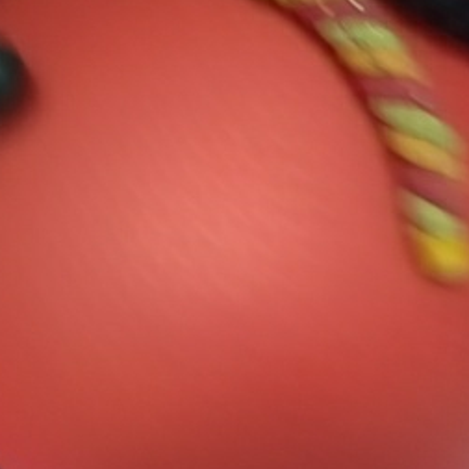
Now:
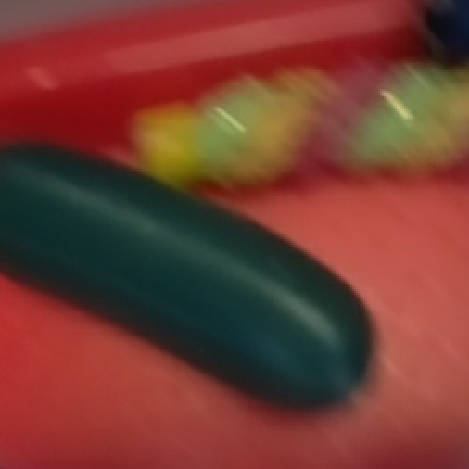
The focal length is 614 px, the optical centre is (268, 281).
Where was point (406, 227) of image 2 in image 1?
out of view
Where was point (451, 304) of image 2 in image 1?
[86, 22]
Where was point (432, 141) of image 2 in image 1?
out of view
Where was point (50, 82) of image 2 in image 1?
out of view
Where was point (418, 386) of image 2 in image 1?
[83, 70]
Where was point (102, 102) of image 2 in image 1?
out of view
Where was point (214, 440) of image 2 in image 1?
out of view
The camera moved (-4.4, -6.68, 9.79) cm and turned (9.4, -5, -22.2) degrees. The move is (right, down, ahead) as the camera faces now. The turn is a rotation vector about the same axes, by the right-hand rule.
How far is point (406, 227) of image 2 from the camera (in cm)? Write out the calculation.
Match in image 1: out of view, so can't triangulate
Depth ≈ 11.1 cm
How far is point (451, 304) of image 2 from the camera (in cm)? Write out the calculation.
Match in image 1: (86, 22)
Lens distortion: too large to triangulate
Depth ≈ 10.8 cm
